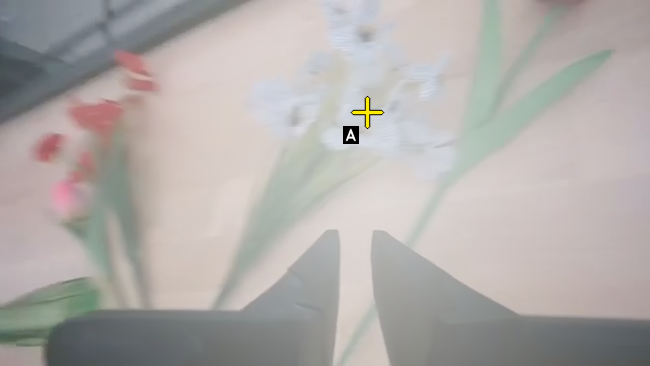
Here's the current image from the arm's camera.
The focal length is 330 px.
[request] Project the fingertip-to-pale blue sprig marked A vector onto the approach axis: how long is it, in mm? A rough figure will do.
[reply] 121 millimetres.
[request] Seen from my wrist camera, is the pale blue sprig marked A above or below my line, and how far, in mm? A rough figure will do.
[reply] Shift 25 millimetres up to line up.
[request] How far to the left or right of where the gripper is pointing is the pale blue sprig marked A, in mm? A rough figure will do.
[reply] Approximately 15 millimetres to the right.
